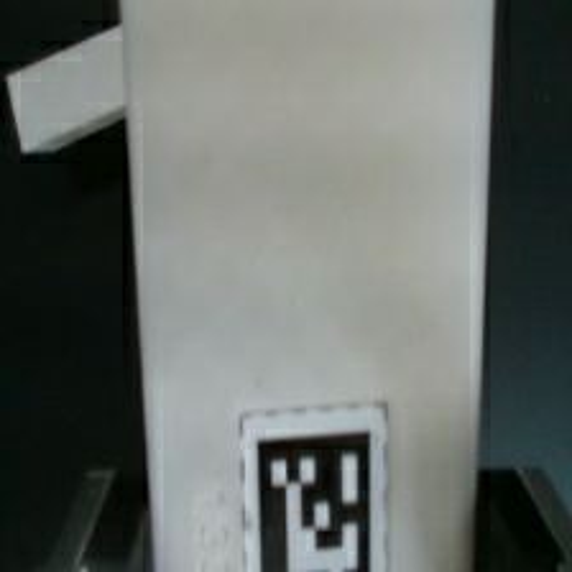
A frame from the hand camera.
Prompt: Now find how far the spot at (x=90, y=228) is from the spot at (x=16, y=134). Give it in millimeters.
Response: 47

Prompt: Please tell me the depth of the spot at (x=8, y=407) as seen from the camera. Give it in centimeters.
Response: 23.6

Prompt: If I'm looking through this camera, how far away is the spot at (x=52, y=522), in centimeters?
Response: 24.5

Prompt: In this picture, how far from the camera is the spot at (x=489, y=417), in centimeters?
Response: 24.6

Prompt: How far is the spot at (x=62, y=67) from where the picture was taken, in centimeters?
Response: 18.9

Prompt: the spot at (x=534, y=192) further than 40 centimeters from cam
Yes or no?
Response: no

